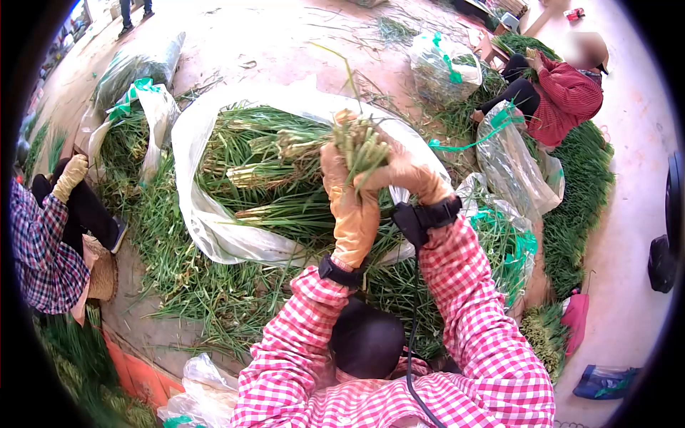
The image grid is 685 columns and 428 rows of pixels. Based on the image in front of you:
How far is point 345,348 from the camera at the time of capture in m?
0.30

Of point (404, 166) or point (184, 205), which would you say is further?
point (184, 205)

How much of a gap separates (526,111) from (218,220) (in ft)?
5.33

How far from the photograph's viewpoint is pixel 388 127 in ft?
1.66

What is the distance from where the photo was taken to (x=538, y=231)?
44.54 inches

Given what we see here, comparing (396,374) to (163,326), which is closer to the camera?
(396,374)

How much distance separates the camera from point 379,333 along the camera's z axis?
286 mm

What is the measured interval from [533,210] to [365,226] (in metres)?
1.16

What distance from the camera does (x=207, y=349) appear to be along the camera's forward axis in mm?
547

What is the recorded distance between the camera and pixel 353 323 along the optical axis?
1.037 ft

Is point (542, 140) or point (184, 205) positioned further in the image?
point (542, 140)

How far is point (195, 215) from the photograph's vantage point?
345 millimetres

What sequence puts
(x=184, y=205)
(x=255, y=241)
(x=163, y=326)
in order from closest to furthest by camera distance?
(x=184, y=205)
(x=255, y=241)
(x=163, y=326)

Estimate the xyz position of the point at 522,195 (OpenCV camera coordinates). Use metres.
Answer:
(0.879, -0.056, 0.857)

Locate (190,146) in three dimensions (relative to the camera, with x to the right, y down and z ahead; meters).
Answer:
(-0.272, -0.105, 0.300)

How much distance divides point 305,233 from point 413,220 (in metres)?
0.24

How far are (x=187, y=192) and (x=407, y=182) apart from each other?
358mm

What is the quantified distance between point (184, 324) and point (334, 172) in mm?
774

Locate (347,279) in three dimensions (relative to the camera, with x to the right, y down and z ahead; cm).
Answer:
(0.0, 9.9, 29.0)

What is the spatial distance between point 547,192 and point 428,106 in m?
0.80

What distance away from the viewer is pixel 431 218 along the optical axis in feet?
0.98

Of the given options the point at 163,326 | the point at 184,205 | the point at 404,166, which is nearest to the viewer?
the point at 404,166

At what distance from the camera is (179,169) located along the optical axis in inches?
11.55
